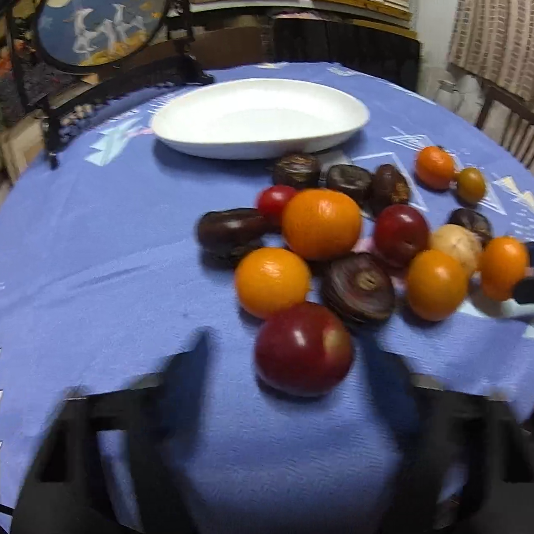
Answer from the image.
The width of the red plum is 38 millimeters.
The camera sees the red plum at a depth of 85 millimeters.
